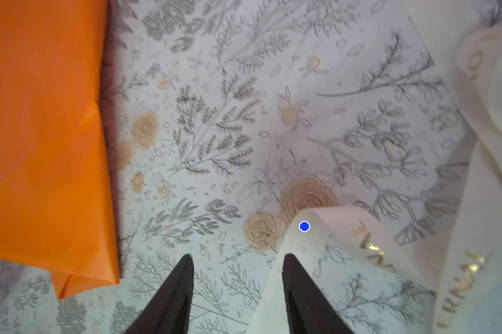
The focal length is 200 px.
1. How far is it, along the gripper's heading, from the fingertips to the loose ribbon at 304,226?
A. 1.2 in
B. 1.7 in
B
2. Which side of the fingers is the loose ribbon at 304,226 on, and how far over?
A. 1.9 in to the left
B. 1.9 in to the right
B
